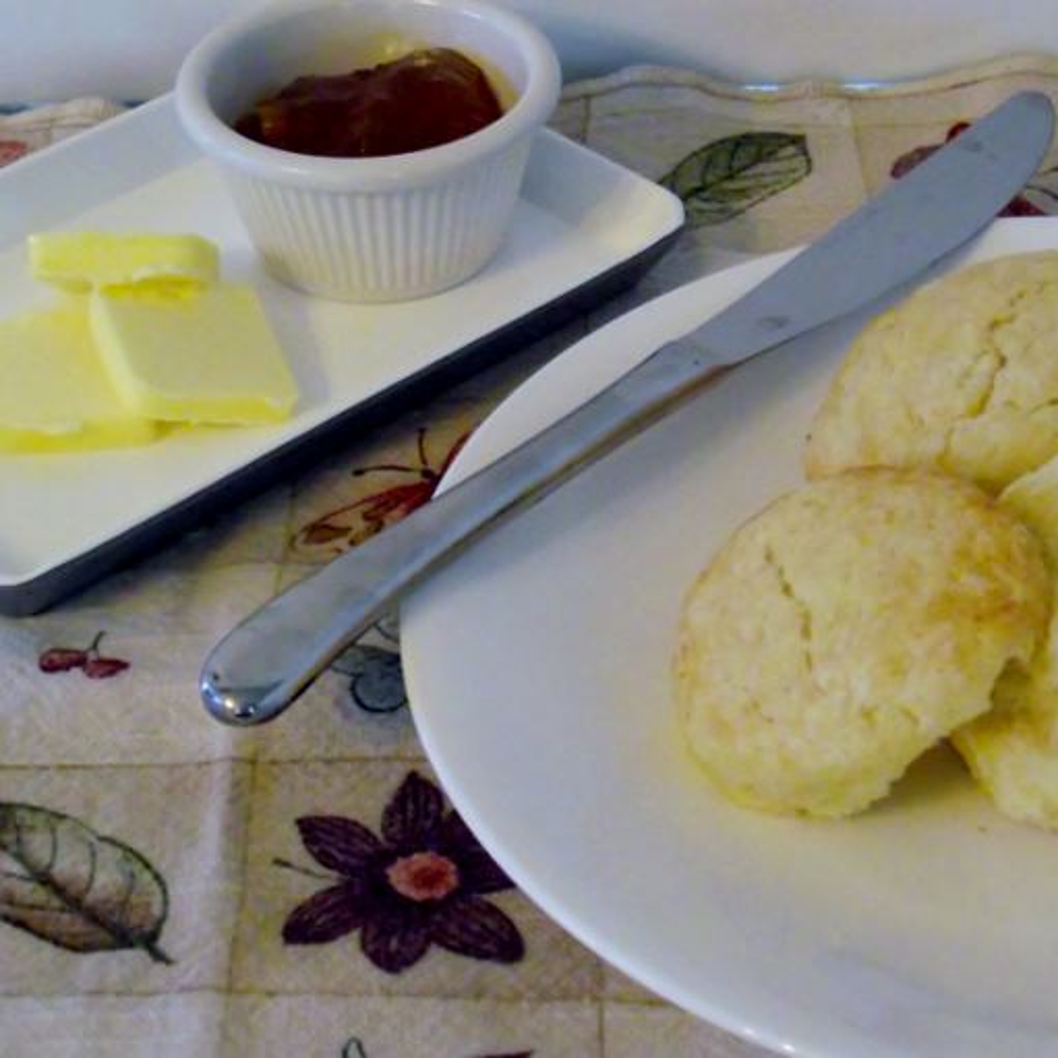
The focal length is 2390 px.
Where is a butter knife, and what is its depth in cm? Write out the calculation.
Pixel: (636, 402)
Endpoints: (201, 694), (1052, 123)
Size in pixels = √((1052 - 201)² + (694 - 123)²) = 1025 px
Physical size ≈ 19.3 cm
Depth = focal length × physical size / size in pixels = 2390 × 19.3 / 1025 = 45.0 cm
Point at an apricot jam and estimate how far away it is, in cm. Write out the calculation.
Pixel: (377, 108)
Endpoints: (234, 127), (493, 92)
Size in pixels = √((493 - 234)² + (127 - 92)²) = 261 px
Physical size ≈ 5.6 cm
Depth = focal length × physical size / size in pixels = 2390 × 5.6 / 261 = 51.3 cm
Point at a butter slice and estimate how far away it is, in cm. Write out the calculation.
Pixel: (193, 355)
Endpoints: (92, 321), (299, 392)
Size in pixels = √((299 - 92)² + (392 - 321)²) = 219 px
Physical size ≈ 4.4 cm
Depth = focal length × physical size / size in pixels = 2390 × 4.4 / 219 = 48.0 cm
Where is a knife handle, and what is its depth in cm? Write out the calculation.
Pixel: (427, 541)
Endpoints: (203, 702), (700, 350)
Size in pixels = √((700 - 203)² + (702 - 350)²) = 609 px
Physical size ≈ 10.5 cm
Depth = focal length × physical size / size in pixels = 2390 × 10.5 / 609 = 41.2 cm
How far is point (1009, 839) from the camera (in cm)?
39.0
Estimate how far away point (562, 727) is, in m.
0.40
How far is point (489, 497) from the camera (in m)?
0.42
